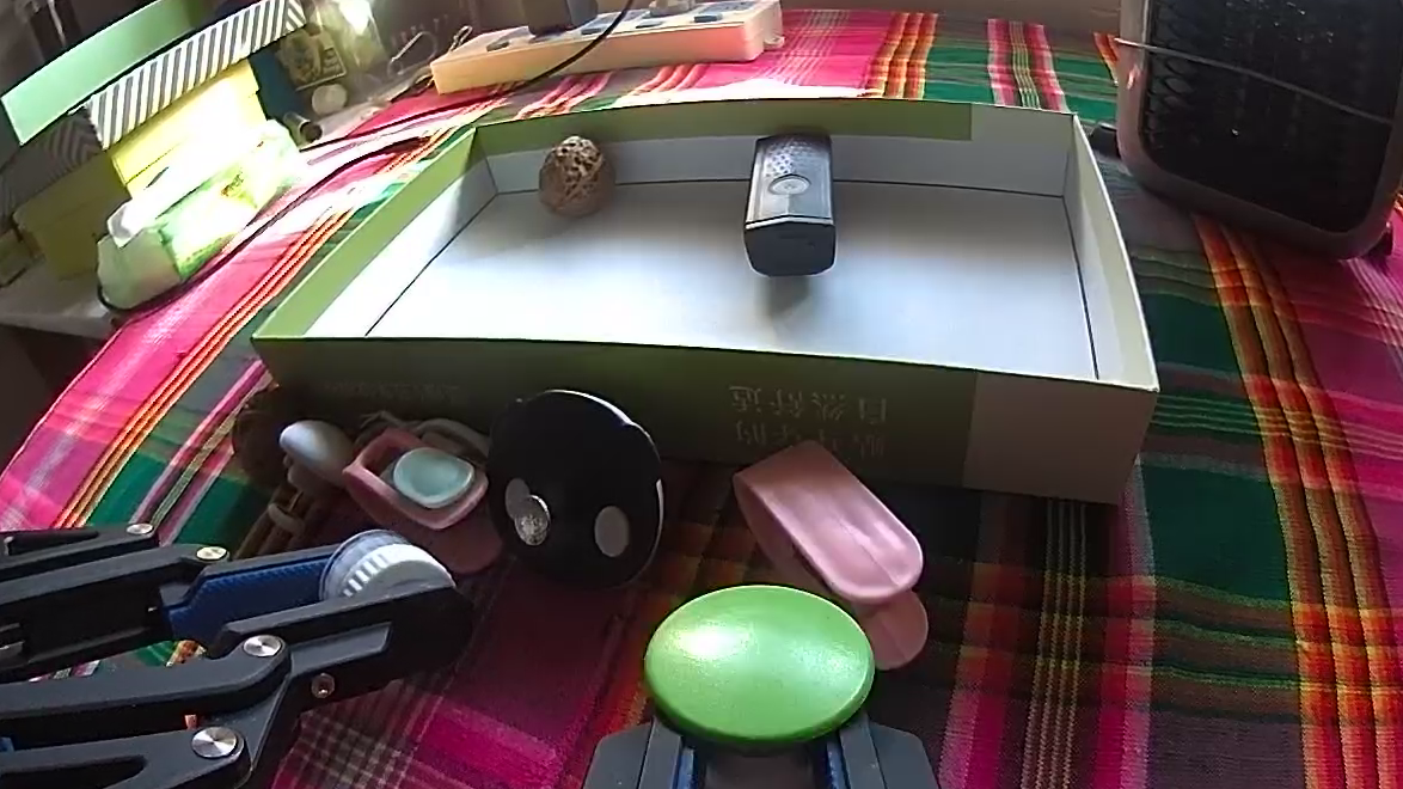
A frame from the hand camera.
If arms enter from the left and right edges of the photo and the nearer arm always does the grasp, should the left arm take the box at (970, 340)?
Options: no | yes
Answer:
no
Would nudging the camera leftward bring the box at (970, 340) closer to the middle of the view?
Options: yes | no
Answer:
no
